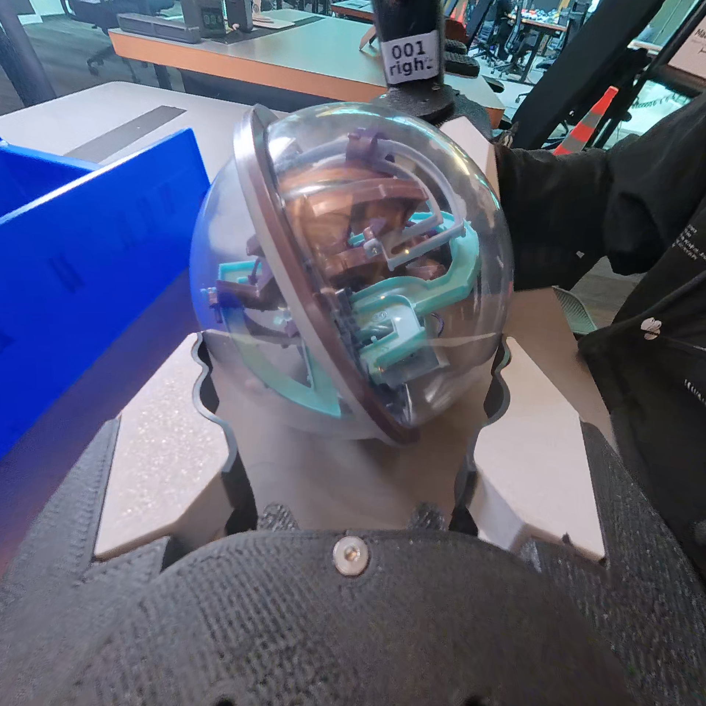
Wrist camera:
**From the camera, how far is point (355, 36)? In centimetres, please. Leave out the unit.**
95.1

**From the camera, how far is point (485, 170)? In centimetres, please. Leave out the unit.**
17.0

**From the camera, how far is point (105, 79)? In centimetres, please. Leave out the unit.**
274.5

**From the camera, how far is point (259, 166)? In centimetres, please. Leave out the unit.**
8.1

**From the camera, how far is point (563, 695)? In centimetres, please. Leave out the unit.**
3.7

